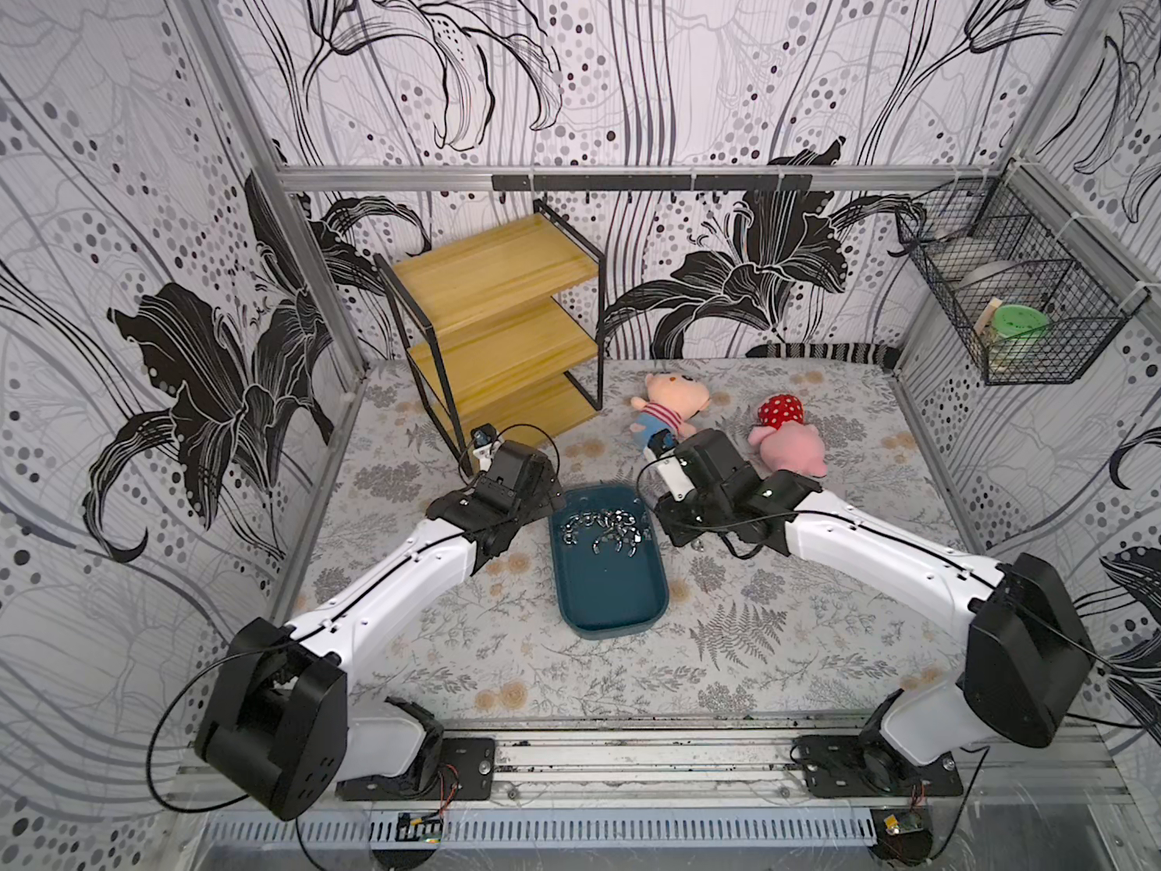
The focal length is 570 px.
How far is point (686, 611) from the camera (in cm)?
89.4
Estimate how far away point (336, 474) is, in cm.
106.9
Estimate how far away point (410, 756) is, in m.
0.63
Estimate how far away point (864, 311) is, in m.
1.18
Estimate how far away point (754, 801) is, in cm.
73.5
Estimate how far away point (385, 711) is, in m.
0.62
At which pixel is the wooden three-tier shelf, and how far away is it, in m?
(503, 325), 1.071 m
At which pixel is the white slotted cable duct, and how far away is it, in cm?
(328, 826), 71.9 cm
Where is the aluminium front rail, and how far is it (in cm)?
(559, 766), 76.8 cm
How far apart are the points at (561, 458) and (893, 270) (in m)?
0.74
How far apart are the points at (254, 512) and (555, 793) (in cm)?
62.4
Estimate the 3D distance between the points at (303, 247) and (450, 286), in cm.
35.1
